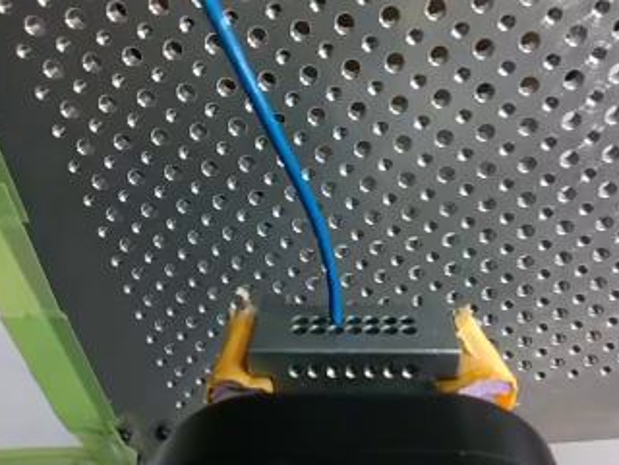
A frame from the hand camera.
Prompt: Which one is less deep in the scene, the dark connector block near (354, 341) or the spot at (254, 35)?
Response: the dark connector block near (354, 341)

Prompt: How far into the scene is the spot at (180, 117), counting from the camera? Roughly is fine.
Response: 12 in

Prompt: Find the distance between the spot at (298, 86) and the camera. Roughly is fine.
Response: 11 in

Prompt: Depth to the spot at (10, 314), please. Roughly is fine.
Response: 15 in

